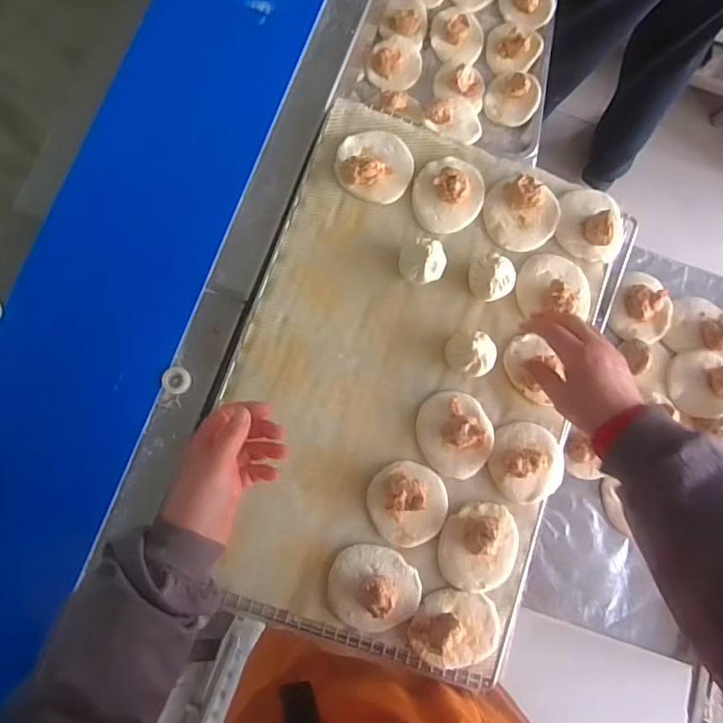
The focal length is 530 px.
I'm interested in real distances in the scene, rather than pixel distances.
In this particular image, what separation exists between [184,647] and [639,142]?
4.915 feet

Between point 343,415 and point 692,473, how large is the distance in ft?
1.146

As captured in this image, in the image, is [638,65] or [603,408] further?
[638,65]

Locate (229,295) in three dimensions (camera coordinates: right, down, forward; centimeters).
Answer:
(-15.8, -7.9, 64.0)

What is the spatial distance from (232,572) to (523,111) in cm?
81.1

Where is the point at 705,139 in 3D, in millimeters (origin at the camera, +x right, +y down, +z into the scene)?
(1065, -687, 1647)

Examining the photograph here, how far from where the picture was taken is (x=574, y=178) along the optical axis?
1.662 meters

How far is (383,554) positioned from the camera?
592 millimetres

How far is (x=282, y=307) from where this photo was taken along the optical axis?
628 mm

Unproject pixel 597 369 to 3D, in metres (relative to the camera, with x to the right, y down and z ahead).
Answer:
(0.215, 0.007, 0.483)

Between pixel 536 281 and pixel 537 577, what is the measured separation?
0.363 meters

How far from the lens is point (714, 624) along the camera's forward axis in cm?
38.9

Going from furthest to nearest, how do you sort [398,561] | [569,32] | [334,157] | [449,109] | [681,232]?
1. [681,232]
2. [569,32]
3. [449,109]
4. [334,157]
5. [398,561]

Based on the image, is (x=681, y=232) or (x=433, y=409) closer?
(x=433, y=409)

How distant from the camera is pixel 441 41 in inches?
34.48

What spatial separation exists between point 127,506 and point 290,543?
0.186m

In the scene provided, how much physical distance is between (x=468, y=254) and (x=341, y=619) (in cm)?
44.6

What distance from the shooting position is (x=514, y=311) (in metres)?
0.656

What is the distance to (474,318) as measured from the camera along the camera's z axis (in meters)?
0.653

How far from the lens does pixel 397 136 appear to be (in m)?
0.667

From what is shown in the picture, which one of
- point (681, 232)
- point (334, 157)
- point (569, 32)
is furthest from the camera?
point (681, 232)

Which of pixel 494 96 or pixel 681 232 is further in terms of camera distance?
pixel 681 232

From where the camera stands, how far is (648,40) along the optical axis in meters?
1.167
